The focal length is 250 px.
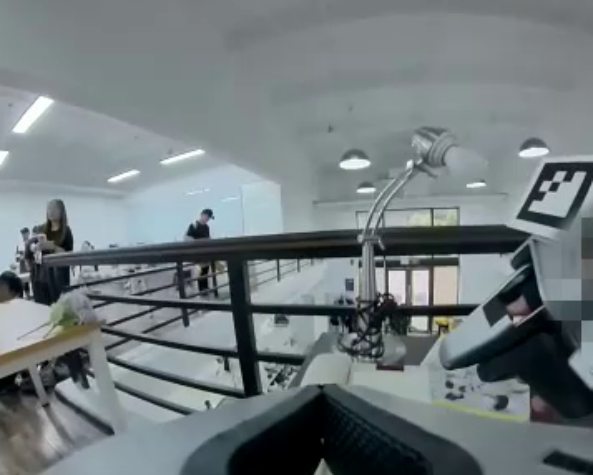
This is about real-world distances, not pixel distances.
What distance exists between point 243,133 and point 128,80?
200.0 cm

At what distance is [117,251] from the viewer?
3.346ft

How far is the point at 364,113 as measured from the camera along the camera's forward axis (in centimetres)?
457.4

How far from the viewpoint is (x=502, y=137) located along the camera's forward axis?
4.592 m

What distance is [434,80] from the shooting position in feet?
11.549

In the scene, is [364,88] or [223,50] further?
[364,88]

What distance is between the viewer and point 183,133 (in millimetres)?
2696

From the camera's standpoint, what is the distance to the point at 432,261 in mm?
7024

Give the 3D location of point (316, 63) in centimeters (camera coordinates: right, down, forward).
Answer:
(26.1, -261.5, 343.1)

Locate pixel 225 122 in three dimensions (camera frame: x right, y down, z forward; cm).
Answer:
(-99.6, -161.3, 335.1)

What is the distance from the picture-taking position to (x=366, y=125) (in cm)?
493.2

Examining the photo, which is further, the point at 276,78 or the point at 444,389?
the point at 276,78

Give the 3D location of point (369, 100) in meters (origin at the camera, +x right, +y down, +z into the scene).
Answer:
(1.276, -2.505, 4.202)

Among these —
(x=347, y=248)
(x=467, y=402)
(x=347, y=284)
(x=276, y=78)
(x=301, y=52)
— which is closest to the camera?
(x=467, y=402)

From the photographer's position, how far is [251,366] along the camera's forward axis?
839 mm

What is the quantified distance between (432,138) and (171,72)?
9.870 ft

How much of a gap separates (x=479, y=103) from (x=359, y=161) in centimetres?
268.7

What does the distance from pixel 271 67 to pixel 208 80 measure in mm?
1113

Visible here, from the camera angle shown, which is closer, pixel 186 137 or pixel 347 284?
pixel 186 137

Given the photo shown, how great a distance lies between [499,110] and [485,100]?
1.552ft

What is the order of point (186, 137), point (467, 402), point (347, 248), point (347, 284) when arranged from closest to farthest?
point (467, 402), point (347, 248), point (186, 137), point (347, 284)

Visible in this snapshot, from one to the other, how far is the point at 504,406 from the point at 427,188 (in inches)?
282.62

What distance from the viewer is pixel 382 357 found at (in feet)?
1.414
